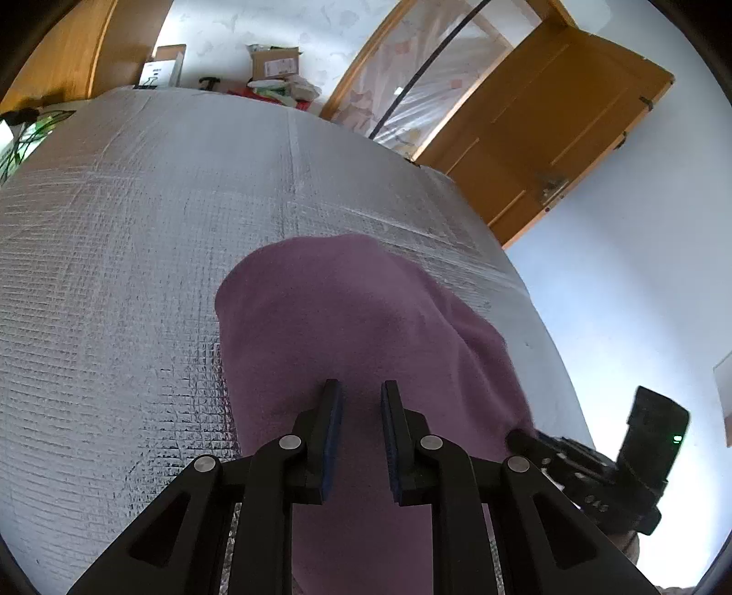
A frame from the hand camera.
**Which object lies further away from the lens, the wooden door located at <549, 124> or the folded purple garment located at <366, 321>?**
The wooden door

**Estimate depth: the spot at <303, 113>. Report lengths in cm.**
43.2 centimeters

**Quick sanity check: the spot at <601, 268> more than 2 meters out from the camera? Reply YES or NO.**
NO

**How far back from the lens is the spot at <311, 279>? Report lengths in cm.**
14.3 centimeters

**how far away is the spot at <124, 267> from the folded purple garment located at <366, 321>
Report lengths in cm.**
16.5 centimeters

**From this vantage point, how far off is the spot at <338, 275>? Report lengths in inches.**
6.0 inches

